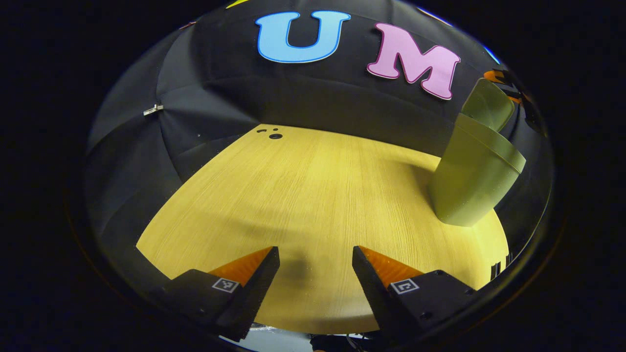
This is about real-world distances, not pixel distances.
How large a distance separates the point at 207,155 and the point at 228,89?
1.233 feet

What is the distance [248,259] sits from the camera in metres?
0.112

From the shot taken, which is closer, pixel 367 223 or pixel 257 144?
pixel 367 223

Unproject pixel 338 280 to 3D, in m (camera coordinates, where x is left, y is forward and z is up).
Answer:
(-0.041, 0.201, -0.179)

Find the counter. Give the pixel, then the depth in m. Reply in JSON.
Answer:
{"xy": [313, 195], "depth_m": 0.357}

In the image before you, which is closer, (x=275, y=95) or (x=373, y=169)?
(x=373, y=169)

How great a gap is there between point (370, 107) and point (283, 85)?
1.140 feet

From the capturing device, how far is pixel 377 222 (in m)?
0.307

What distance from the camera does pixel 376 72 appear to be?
0.382m

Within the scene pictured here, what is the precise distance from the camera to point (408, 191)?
0.397m

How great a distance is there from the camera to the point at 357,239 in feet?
0.886

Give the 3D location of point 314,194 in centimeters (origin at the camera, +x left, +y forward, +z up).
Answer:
(-0.4, 36.1, -3.3)

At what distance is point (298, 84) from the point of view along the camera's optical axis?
0.481 m

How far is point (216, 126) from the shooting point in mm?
597

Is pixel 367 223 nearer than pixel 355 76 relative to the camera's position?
Yes

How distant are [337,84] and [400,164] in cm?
40.8

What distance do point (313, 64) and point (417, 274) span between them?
638 millimetres

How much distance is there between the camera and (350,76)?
1.382 ft
